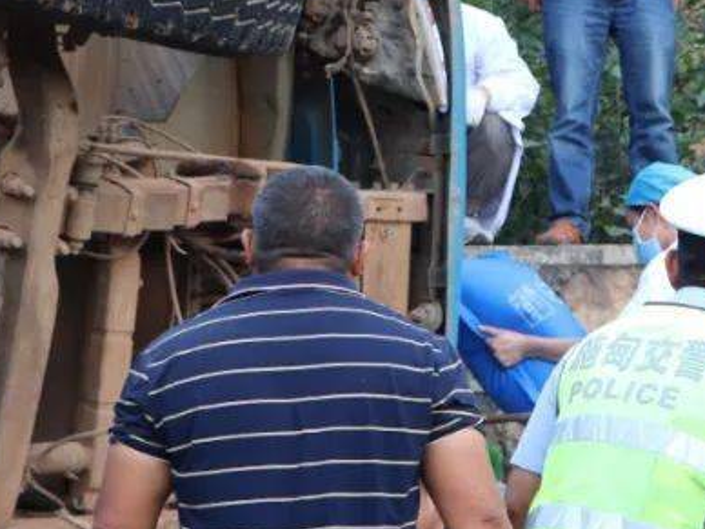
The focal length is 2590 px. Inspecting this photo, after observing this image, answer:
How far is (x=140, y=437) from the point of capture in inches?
162

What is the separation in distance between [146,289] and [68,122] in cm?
73

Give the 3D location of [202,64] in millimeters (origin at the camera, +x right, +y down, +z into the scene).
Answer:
(-369, -493, 6431)

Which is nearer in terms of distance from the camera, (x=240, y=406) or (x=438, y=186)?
(x=240, y=406)

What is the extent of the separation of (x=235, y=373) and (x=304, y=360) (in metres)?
0.11

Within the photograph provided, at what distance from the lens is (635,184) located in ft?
22.6

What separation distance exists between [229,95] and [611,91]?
291 centimetres

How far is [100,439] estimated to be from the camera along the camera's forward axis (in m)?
5.62

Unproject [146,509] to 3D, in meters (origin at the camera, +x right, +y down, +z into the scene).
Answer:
(-0.33, 0.39, 4.14)

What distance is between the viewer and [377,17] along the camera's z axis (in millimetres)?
6289

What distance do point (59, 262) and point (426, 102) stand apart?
3.44 ft

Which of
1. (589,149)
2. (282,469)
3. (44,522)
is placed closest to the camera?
(282,469)

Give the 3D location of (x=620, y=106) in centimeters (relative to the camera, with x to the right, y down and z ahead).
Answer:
(95, -56, 912)

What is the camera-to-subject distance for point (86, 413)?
5.67m

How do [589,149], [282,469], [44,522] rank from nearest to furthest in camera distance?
[282,469] → [44,522] → [589,149]

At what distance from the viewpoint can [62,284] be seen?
18.7ft

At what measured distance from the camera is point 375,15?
6290mm

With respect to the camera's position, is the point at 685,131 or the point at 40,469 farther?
the point at 685,131

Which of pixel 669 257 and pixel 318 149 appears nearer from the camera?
pixel 669 257

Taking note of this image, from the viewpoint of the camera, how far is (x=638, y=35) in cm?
806

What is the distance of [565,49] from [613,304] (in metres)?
1.00

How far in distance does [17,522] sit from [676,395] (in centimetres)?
184

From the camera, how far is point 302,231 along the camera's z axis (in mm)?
4180
